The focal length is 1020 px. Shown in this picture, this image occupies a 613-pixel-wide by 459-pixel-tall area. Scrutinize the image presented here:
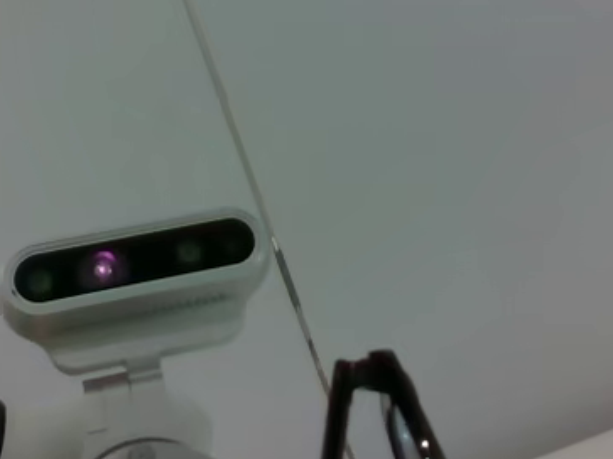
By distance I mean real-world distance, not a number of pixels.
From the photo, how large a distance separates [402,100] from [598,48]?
0.442 ft

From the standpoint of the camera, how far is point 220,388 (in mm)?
701

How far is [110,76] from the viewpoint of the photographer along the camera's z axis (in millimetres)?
653

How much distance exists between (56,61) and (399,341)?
11.91 inches

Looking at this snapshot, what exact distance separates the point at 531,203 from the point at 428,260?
0.260 feet

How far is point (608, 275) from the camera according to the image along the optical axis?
0.740 m

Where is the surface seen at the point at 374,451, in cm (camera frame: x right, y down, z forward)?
(4.8, 16.0, 75.5)

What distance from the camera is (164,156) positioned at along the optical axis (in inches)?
26.26

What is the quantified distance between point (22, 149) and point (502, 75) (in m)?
0.320

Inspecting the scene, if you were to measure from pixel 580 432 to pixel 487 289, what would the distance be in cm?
13.1

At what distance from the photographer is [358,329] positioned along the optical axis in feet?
2.351

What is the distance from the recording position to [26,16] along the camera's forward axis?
63.9 cm

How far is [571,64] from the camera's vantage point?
27.36 inches

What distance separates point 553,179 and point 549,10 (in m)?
0.113

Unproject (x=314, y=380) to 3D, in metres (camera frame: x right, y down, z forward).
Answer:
(0.006, 0.104, 0.715)

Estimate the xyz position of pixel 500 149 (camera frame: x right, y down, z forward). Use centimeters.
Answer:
(13.0, -5.4, 69.8)

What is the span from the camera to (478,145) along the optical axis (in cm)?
69.6

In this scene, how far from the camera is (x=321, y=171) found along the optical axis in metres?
0.689
